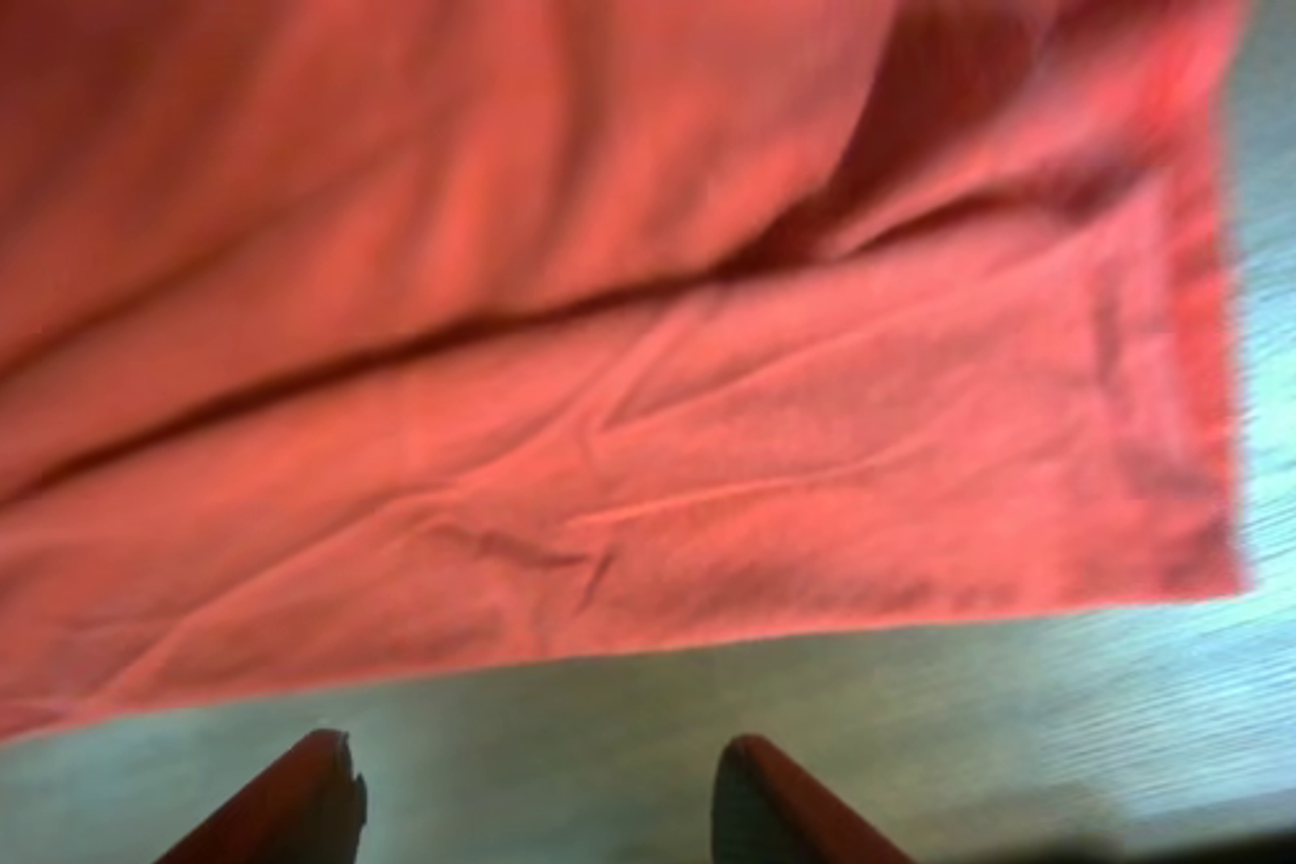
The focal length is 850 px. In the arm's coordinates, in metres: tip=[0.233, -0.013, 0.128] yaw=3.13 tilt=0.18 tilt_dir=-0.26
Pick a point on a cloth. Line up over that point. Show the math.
Cloth: pixel (318, 342)
Spot straight below the gripper: (626, 407)
Offset right in the picture ≈ -0.083 m
Offset up in the picture ≈ 0.013 m
Picture right, in the arm's axes = (cos(yaw), sin(yaw)) = (cos(3.13), sin(3.13)) = (-1.000, 0.012)
Picture up, in the arm's axes = (-sin(yaw), cos(yaw)) = (-0.012, -1.000)
Move = offset right * picture right + offset up * picture up = -0.083 * (-1.000, 0.012) + 0.013 * (-0.012, -1.000) = (0.083, -0.014) m
New position = tip + move = (0.233, -0.013) + (0.083, -0.014) = (0.316, -0.027) m
Distance to move = sqrt(0.083^2 + (-0.014)^2) = 0.084 m
Lined up to begin with (within 0.02 m)? 0.084 >= 0.02, so no
